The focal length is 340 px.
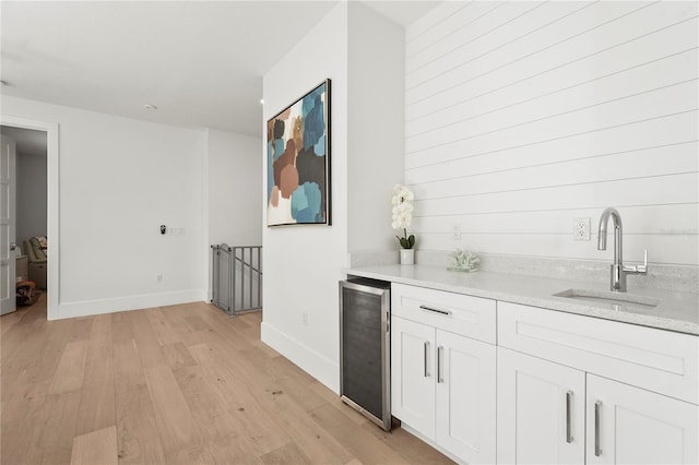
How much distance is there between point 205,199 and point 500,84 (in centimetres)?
435

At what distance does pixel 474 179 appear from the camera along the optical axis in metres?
2.13

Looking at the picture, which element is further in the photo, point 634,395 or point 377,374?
point 377,374

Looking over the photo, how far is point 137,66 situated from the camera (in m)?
3.13

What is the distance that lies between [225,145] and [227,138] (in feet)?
0.43

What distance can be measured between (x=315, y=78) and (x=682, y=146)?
218 cm

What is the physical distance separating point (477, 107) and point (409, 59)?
0.78 meters

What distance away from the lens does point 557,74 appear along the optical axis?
5.77 feet

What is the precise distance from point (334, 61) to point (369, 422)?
7.67 feet

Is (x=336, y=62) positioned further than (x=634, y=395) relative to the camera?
Yes

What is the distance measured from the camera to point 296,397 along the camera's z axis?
224 centimetres

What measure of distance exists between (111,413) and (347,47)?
2.74 m

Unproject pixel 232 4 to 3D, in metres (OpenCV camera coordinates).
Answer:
(-0.80, -1.55, 2.30)

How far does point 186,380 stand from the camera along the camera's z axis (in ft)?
8.18

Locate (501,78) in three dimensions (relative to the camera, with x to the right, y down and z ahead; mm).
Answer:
(895, -908, 1990)

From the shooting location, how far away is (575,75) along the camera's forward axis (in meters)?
1.69

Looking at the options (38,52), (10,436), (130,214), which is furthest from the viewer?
(130,214)

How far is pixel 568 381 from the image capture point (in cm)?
116

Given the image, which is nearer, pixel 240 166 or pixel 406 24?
pixel 406 24

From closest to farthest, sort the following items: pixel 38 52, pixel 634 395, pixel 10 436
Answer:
1. pixel 634 395
2. pixel 10 436
3. pixel 38 52

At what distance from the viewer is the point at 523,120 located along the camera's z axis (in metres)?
1.89

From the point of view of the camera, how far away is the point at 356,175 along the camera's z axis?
230cm

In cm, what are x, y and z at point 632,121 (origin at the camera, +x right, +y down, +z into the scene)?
(127, -50, 151)
